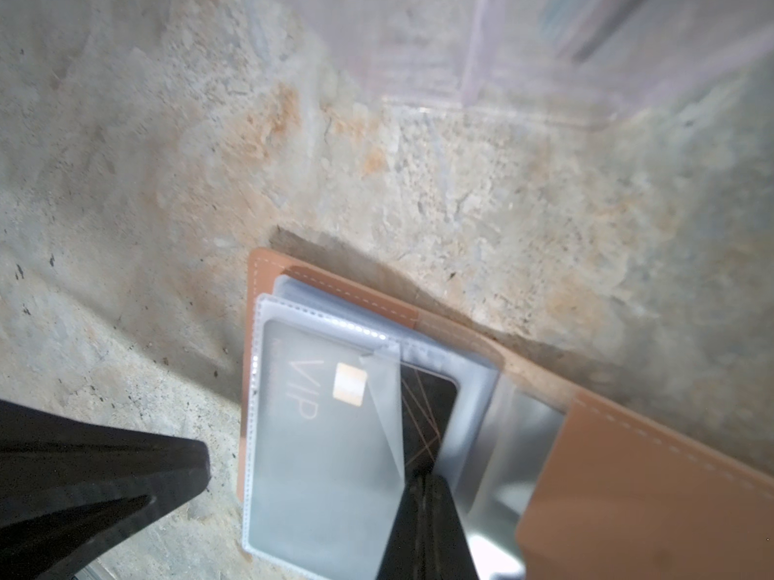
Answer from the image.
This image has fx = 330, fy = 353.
[INFO] the black credit card at (425,399) sideways distance from gripper: 0.1 centimetres right
[INFO] lateral correction for the sleeves at (315,463): Left
[INFO] fingertip approach offset of the black credit card at (425,399): 1.3 centimetres
